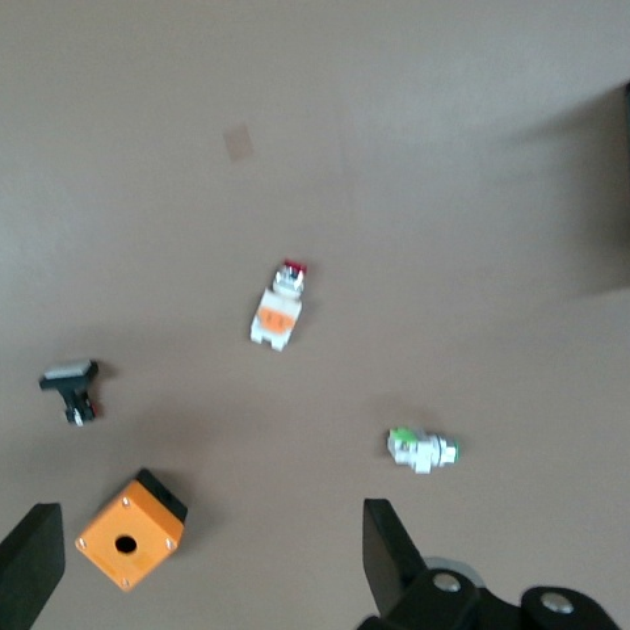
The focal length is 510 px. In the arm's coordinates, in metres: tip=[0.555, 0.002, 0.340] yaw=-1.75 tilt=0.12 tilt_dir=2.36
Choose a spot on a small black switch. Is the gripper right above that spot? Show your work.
Small black switch: at (70, 391)
Going straight down, the gripper lands at: (260, 323)
Gap right in the picture ≈ -0.188 m
Gap up in the picture ≈ -0.066 m
Picture right, in the arm's axes = (cos(yaw), sin(yaw)) = (cos(-1.75), sin(-1.75)) = (-0.178, -0.984)
Picture up, in the arm's axes = (-sin(yaw), cos(yaw)) = (0.984, -0.178)
Move = gap right × picture right + gap up × picture up = -0.188 × (-0.178, -0.984) + (-0.066) × (0.984, -0.178) = (-0.031, 0.197) m
Goal = tip + move = (0.555, 0.002) + (-0.031, 0.197) = (0.524, 0.199) m
Length of the move = √((-0.031)² + 0.197²) = 0.199 m
Lined up (within 0.02 m)? 0.199 ≥ 0.02, so no
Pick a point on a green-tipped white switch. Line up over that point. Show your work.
Green-tipped white switch: at (423, 448)
Going straight down, the gripper lands at: (260, 323)
Gap right in the picture ≈ 0.155 m
Gap up in the picture ≈ -0.121 m
Picture right, in the arm's axes = (cos(yaw), sin(yaw)) = (cos(-1.75), sin(-1.75)) = (-0.178, -0.984)
Picture up, in the arm's axes = (-sin(yaw), cos(yaw)) = (0.984, -0.178)
Move = gap right × picture right + gap up × picture up = 0.155 × (-0.178, -0.984) + (-0.121) × (0.984, -0.178) = (-0.147, -0.131) m
Goal = tip + move = (0.555, 0.002) + (-0.147, -0.131) = (0.408, -0.129) m
Length of the move = √((-0.147)² + (-0.131)²) = 0.197 m
Lined up before moving (within 0.02 m)? 0.197 ≥ 0.02, so no
